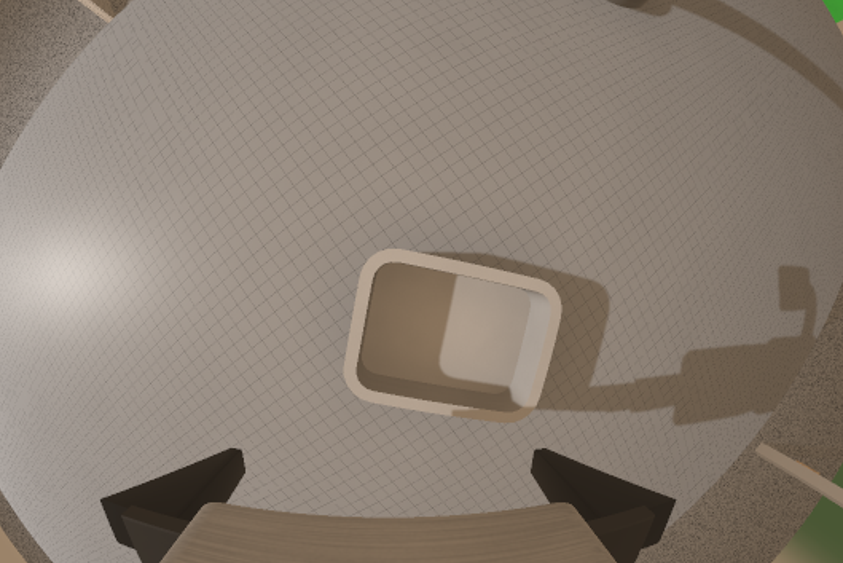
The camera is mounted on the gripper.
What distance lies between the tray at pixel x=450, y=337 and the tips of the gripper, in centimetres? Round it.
approx. 9 centimeters

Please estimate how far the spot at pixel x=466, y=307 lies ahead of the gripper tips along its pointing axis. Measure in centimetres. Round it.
approx. 8 centimeters

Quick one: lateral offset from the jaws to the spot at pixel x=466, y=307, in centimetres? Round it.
4 centimeters right

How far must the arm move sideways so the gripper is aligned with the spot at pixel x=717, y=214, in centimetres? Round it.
25 centimeters right

